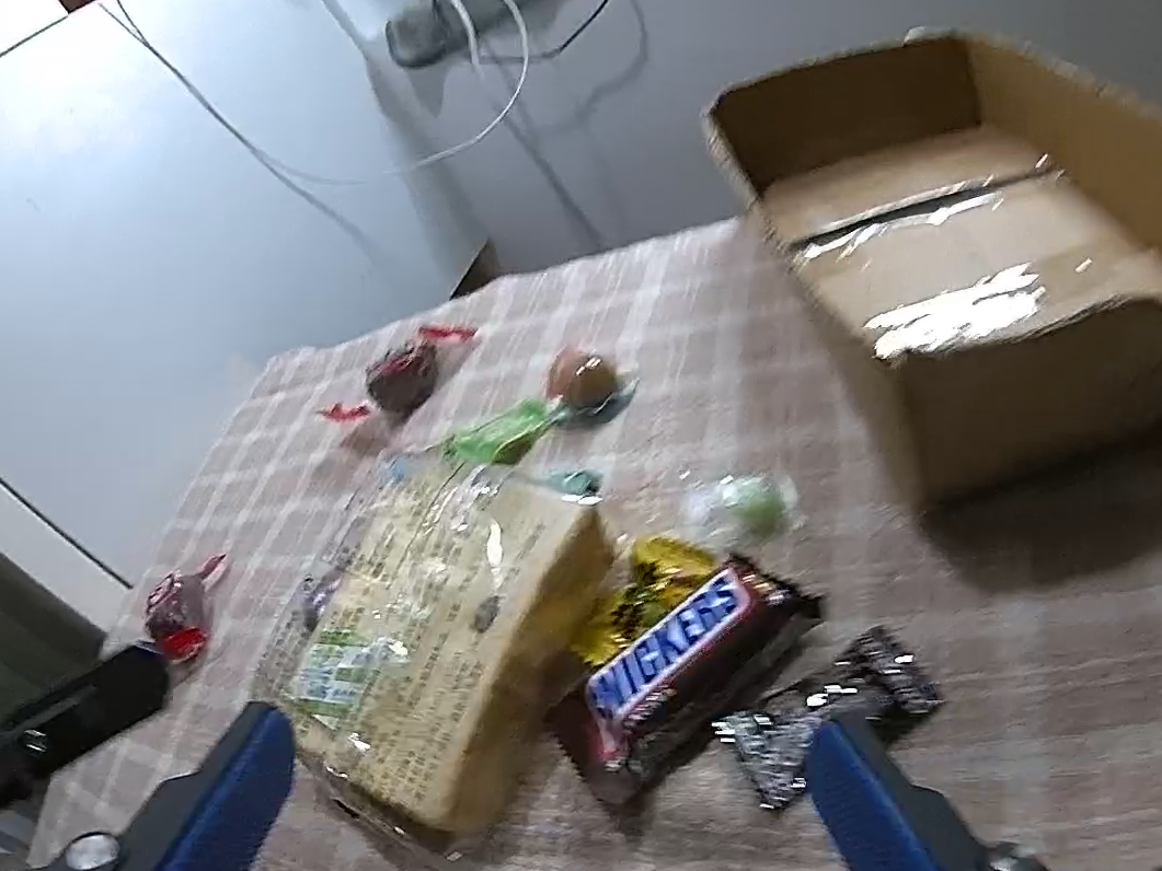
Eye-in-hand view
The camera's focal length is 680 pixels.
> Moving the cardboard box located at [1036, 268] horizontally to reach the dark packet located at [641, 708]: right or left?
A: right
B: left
B
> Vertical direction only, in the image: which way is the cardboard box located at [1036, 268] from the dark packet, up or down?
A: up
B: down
A
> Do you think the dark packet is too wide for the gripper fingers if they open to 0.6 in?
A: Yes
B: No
A
